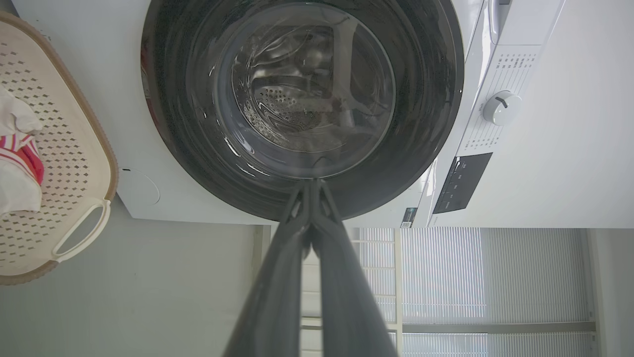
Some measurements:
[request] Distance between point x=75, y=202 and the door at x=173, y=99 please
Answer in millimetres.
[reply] About 244 mm
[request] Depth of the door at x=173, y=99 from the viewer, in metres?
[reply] About 0.388 m
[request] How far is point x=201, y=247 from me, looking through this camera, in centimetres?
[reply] About 103.8 cm
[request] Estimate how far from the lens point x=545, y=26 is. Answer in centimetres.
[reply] About 35.0 cm
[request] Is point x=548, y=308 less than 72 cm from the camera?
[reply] Nope
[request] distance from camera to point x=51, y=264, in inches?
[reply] About 12.5 in
